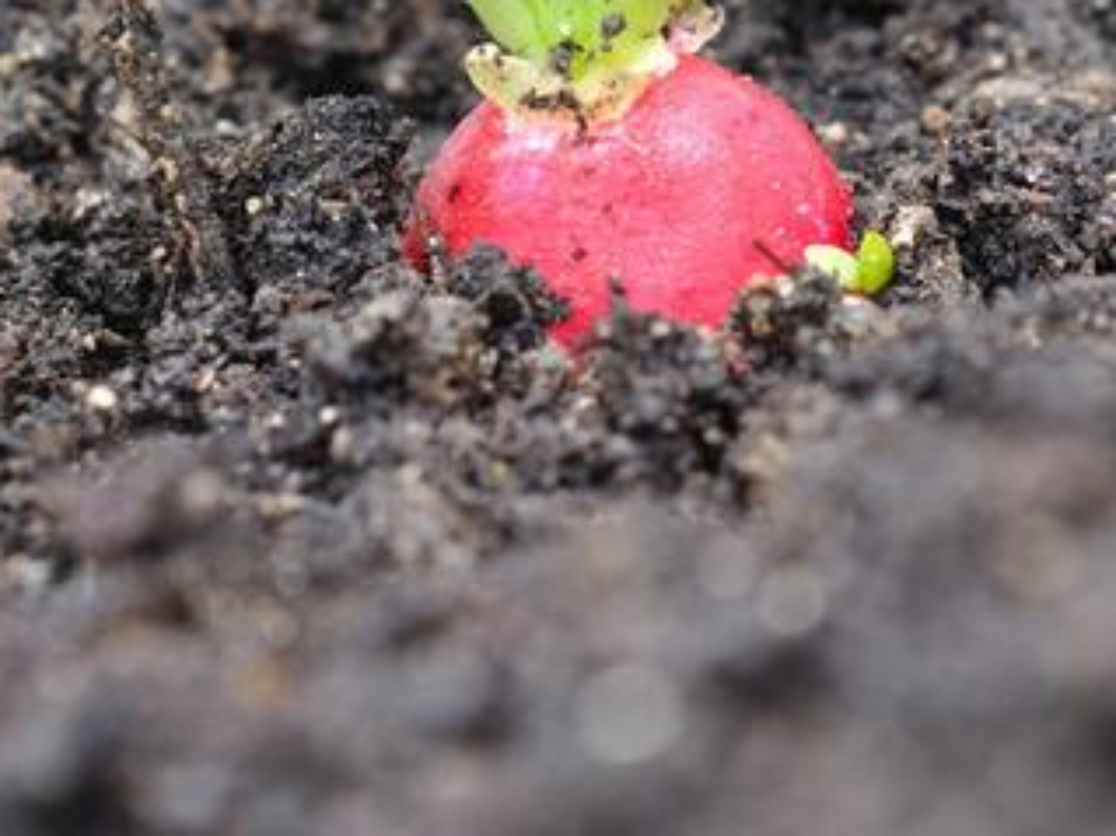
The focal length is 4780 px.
Input: which one closer to camera, the point at [981, 5] or the point at [190, 554]?
(a) the point at [981, 5] (b) the point at [190, 554]
Output: (b) the point at [190, 554]
Input: the camera and the red radish located at [638, 194] more than 120 millimetres apart?
(a) Yes (b) No
Output: (a) Yes
Input: How far away from the viewer does the point at [1107, 795] sit?
(a) 96 millimetres (b) 954 millimetres (c) 207 millimetres (d) 444 millimetres
Output: (c) 207 millimetres
Input: What's the distance between the point at [830, 834] and the red radish located at [638, 194]?
(a) 77 millimetres (b) 154 millimetres
Output: (a) 77 millimetres
